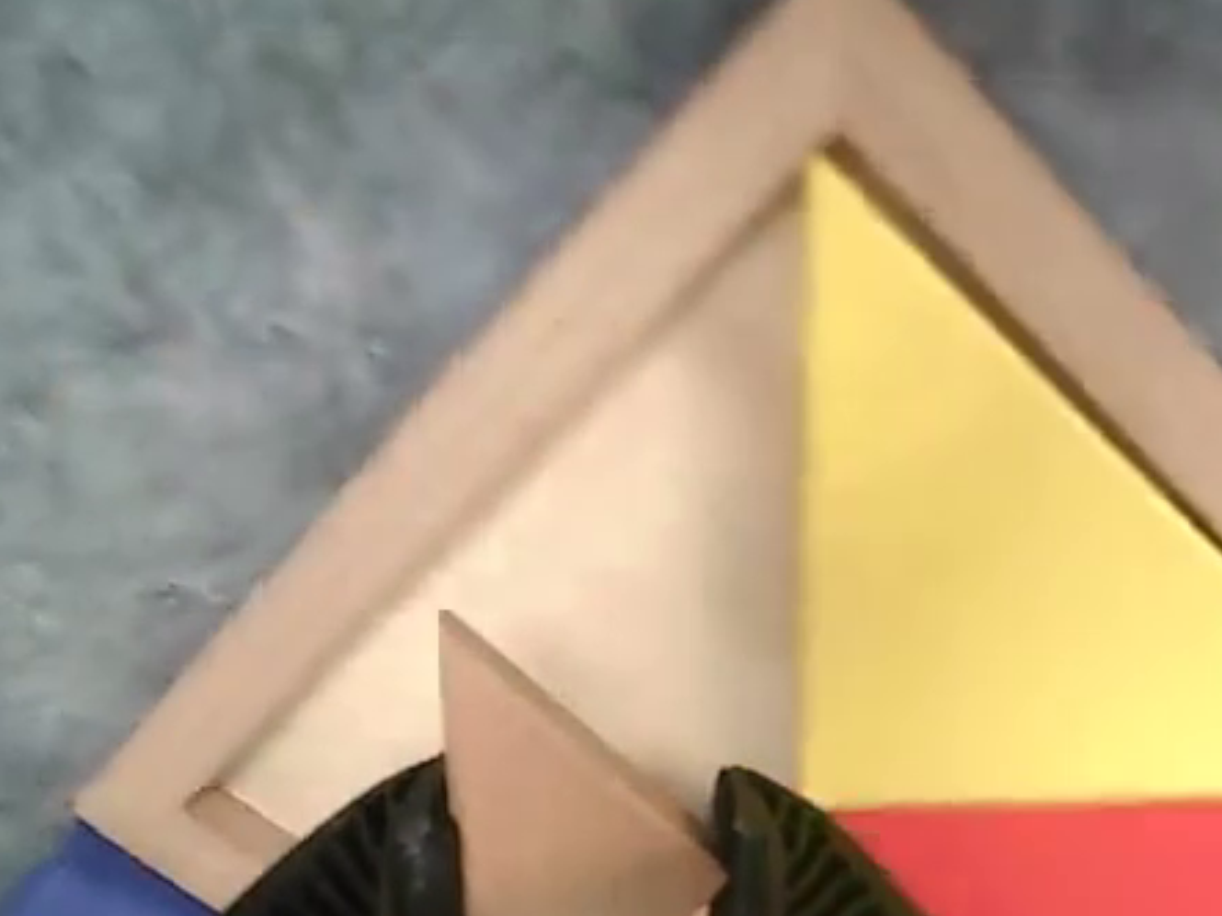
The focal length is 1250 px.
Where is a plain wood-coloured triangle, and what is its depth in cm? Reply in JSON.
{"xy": [547, 889], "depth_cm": 12.3}
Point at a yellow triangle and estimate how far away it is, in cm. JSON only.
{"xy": [1030, 558], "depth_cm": 13.3}
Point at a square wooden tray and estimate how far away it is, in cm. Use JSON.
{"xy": [536, 362], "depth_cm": 12.3}
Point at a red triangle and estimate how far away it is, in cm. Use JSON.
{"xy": [1113, 900], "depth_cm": 15.7}
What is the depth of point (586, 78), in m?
0.117
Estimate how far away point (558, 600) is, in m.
0.142
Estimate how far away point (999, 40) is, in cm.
11.5
